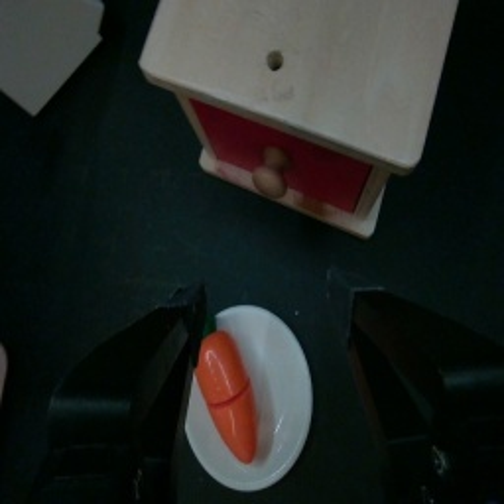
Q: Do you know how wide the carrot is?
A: 1.2 inches
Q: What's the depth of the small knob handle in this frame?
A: 7.9 inches
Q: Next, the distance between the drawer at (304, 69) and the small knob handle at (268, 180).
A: 2.3 inches
